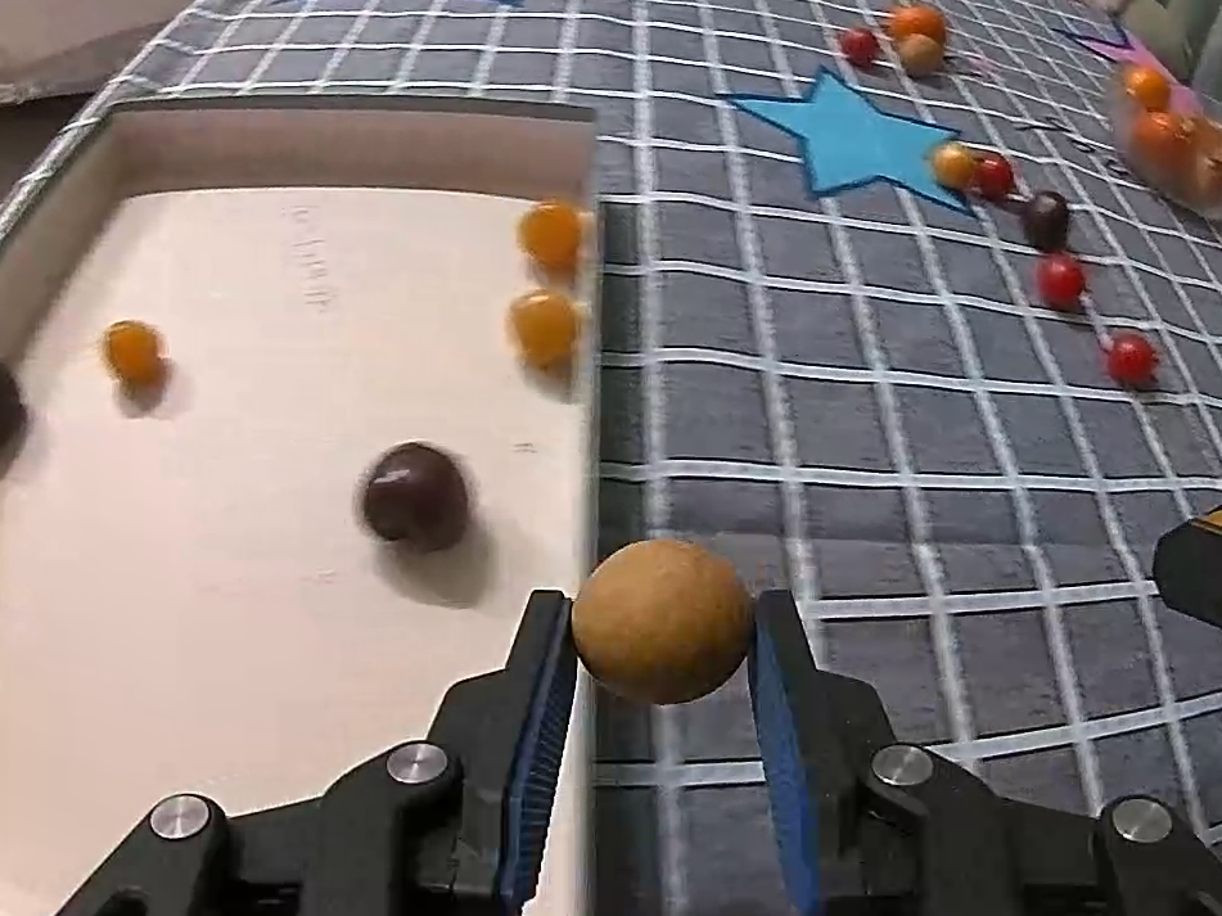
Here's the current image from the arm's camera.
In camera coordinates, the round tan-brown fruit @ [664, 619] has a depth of 4.2 in.
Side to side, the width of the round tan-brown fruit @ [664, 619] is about 1.0 in.
